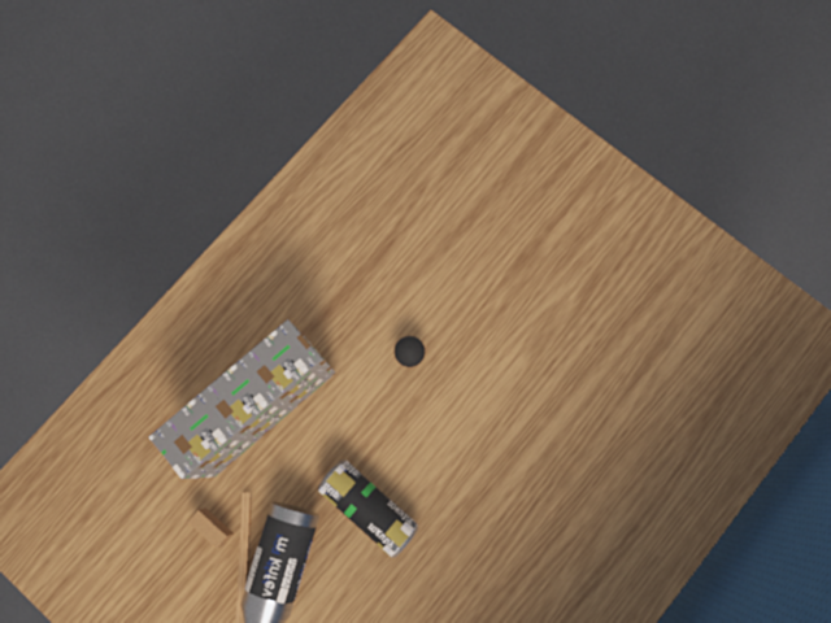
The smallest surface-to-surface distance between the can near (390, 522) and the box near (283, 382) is 0.10 m.
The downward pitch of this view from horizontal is 79°.
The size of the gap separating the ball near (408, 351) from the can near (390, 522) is 0.15 m.
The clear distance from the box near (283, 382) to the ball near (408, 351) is 0.08 m.
